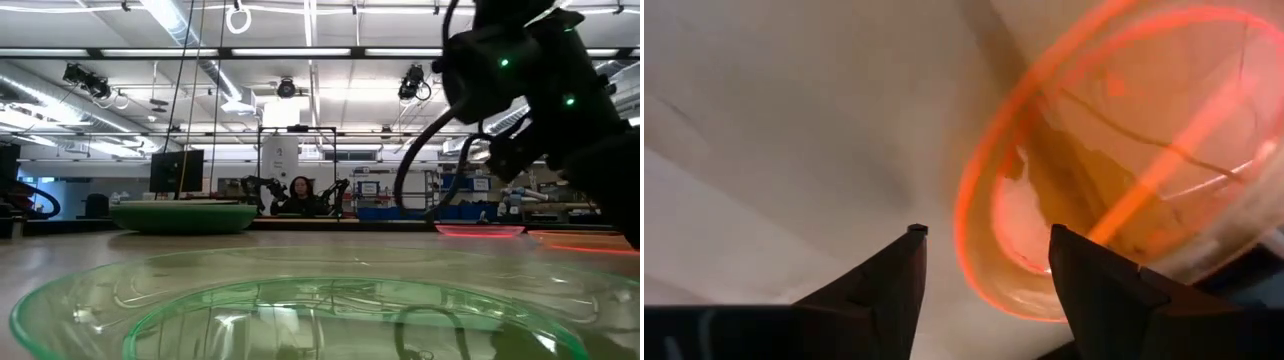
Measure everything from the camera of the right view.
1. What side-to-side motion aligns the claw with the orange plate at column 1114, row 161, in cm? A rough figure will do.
Right by 5 centimetres.
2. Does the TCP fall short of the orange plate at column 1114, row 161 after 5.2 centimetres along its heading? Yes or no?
No.
